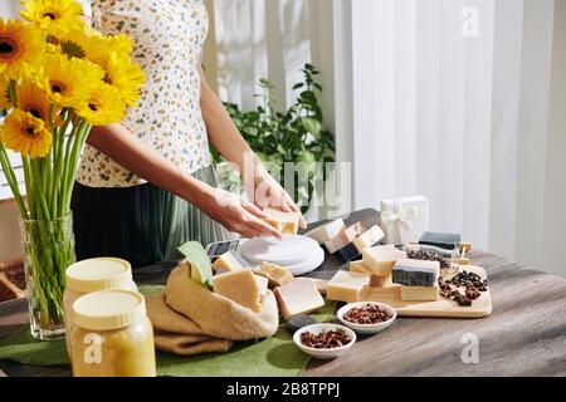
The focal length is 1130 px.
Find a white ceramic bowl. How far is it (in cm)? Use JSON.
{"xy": [325, 351], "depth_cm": 159.8}
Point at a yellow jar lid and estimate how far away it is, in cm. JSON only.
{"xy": [108, 309], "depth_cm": 142.2}
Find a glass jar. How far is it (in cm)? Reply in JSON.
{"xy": [93, 283], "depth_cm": 152.3}
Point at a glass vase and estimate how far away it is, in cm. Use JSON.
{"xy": [47, 273], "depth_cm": 167.5}
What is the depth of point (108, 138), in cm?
204.8
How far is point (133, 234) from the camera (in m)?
2.232
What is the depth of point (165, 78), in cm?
226.7
